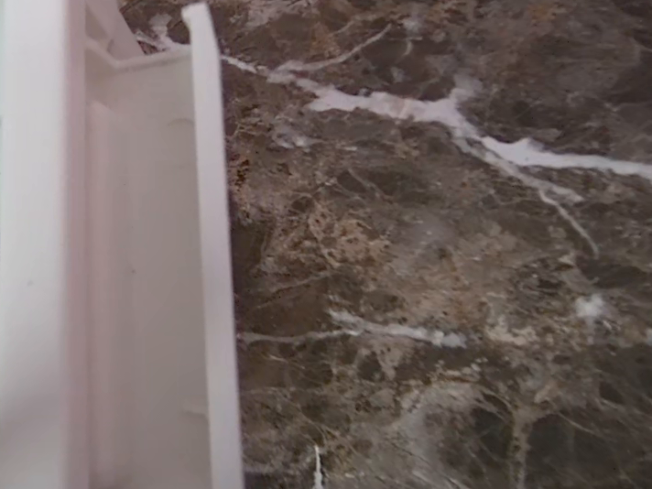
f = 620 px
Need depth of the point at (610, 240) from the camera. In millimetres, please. 259
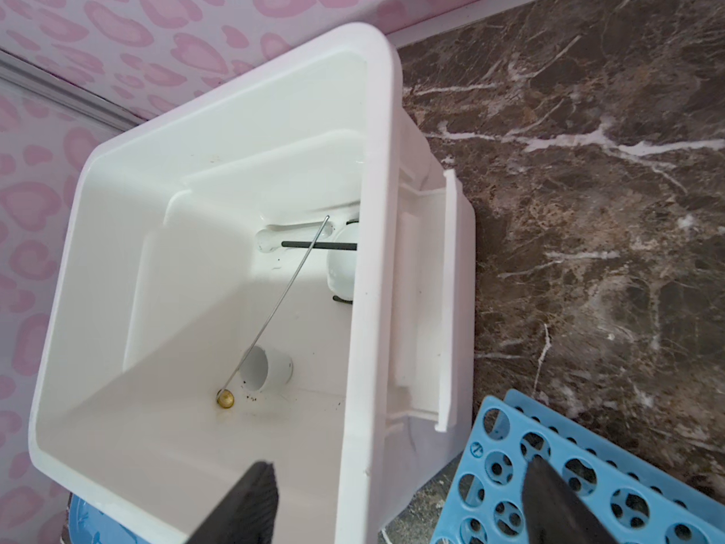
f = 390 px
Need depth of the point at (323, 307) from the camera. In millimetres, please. 391
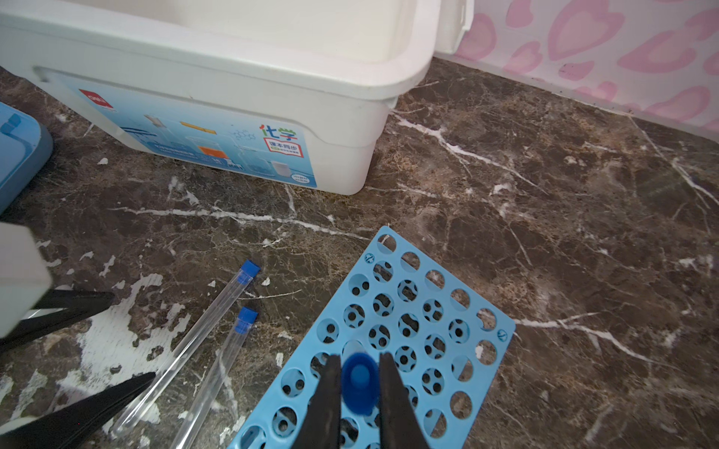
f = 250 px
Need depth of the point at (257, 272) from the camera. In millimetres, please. 247
